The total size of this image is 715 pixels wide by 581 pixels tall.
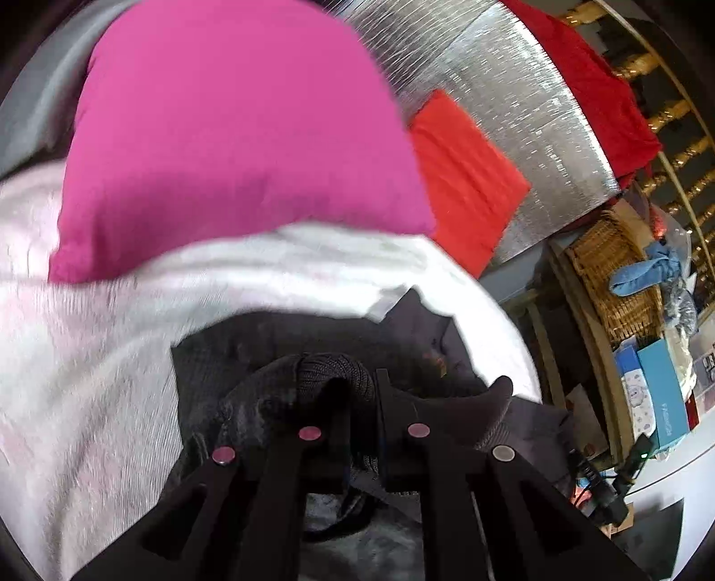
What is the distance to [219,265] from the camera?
0.212 meters

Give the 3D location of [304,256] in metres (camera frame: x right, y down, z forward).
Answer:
(-0.055, -0.036, 0.282)

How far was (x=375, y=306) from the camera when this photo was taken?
307mm

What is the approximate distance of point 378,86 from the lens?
238mm

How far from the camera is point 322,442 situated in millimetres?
67

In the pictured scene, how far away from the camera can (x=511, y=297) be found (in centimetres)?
108.9

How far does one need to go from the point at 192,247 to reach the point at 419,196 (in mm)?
230

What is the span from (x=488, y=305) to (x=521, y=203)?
1.351 ft

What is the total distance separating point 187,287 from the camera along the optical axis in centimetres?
18.2

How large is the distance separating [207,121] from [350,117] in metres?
0.121

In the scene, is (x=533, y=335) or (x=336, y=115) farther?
(x=533, y=335)

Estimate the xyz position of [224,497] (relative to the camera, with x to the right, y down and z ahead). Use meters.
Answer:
(-0.031, 0.048, 0.045)

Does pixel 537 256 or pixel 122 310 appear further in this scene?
pixel 537 256

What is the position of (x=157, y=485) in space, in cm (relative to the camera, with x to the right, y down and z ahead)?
(-12.1, 11.5, 10.0)

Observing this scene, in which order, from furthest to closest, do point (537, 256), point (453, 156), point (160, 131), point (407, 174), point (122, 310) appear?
point (537, 256) → point (453, 156) → point (407, 174) → point (122, 310) → point (160, 131)

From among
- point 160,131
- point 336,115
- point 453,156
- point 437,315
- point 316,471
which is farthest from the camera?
point 453,156

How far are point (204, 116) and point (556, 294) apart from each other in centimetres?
126.9

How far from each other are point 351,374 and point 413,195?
0.740ft

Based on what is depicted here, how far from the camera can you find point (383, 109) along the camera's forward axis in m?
0.238

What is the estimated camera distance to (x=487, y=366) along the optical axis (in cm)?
43.3

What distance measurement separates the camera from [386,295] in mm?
329

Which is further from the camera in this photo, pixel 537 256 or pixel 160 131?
pixel 537 256

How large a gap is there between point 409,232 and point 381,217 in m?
0.055
